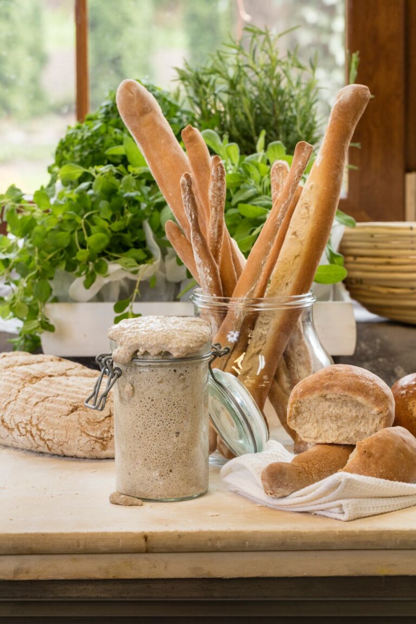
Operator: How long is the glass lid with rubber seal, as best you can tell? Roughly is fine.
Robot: 0.12 meters.
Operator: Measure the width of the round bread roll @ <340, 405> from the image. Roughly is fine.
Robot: 0.11 meters.
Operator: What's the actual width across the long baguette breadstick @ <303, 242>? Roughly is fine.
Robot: 0.04 meters.
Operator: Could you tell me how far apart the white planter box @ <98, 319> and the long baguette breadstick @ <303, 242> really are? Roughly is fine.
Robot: 0.43 meters.
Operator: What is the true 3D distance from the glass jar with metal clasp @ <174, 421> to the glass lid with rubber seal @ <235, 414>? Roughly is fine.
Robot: 0.09 meters.
